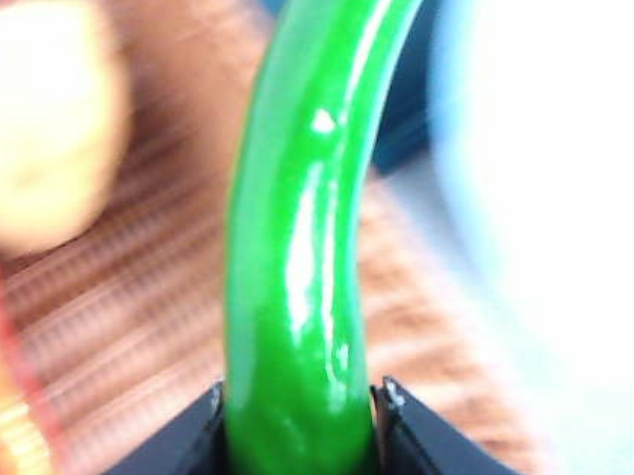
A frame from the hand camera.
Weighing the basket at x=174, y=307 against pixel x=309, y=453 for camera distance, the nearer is pixel x=309, y=453.
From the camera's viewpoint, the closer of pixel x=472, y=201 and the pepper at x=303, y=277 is the pepper at x=303, y=277.
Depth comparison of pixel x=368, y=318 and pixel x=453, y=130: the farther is pixel x=453, y=130.
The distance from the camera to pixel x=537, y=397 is 306 millimeters.
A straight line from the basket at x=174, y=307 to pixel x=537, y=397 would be 164 millimeters long.
